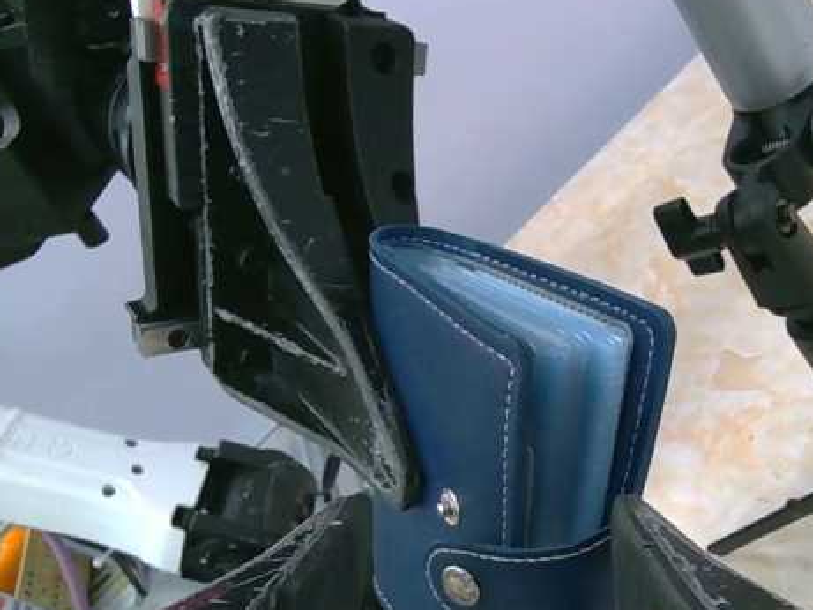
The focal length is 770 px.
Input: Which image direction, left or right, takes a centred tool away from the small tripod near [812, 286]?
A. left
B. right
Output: A
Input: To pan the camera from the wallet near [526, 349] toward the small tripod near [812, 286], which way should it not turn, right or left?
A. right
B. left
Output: B
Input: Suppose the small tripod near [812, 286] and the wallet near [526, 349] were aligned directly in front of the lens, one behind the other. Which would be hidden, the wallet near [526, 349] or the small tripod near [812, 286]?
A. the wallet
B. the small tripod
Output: B
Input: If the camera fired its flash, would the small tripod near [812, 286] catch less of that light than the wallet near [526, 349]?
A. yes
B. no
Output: A
